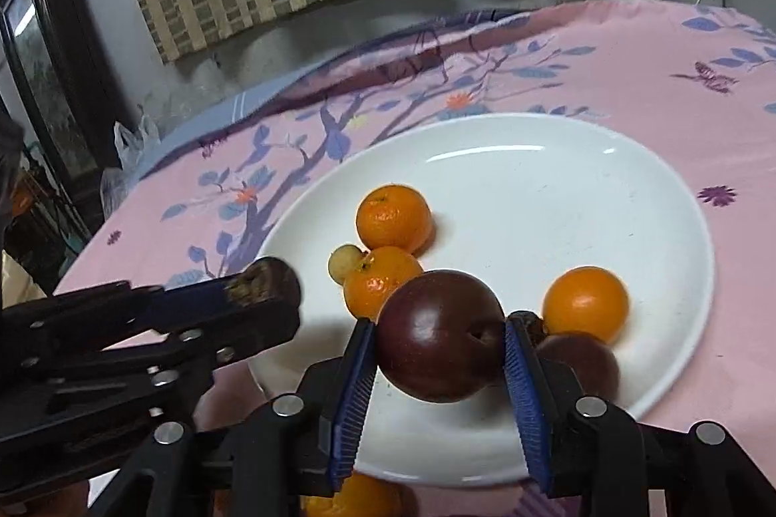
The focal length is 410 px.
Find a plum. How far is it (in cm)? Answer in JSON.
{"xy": [440, 329], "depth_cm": 10.8}
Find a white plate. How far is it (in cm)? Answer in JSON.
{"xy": [529, 197], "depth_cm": 26.5}
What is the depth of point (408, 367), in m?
0.110
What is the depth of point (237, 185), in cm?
39.4
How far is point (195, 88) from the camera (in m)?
1.119
